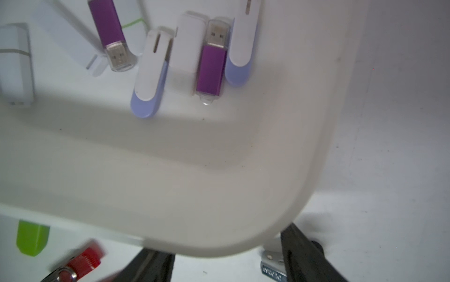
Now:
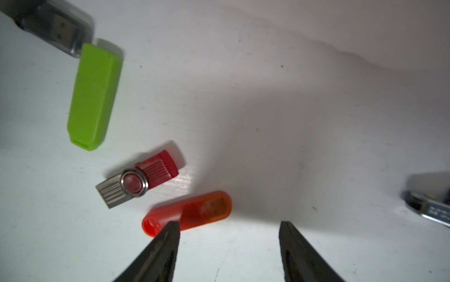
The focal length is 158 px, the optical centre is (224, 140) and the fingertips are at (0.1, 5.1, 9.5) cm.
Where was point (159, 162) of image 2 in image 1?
[84, 258]
